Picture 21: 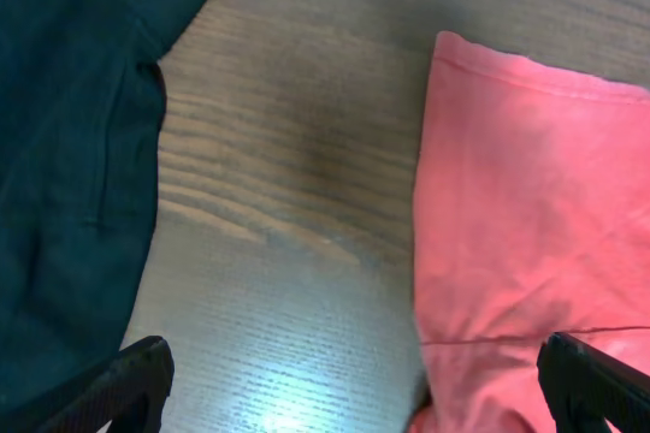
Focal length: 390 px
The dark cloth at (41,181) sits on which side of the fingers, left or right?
Left
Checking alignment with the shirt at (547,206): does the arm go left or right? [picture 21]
Right
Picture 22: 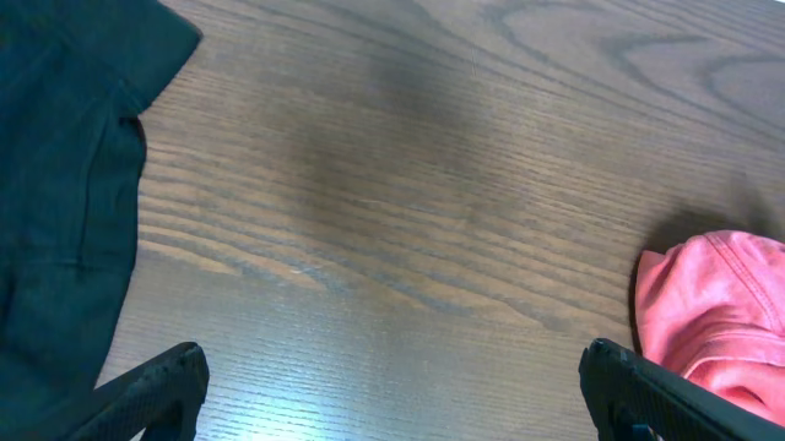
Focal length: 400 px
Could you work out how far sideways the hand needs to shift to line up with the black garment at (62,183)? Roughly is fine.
Left: 22 cm
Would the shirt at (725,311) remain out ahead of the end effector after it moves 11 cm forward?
Yes
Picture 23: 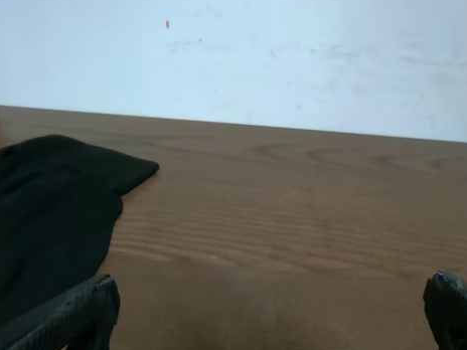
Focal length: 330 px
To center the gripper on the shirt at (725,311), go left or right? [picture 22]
Right
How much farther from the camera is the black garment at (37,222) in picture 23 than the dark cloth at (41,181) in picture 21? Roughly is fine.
11 cm
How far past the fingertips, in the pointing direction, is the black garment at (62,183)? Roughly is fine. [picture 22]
Approximately 17 cm
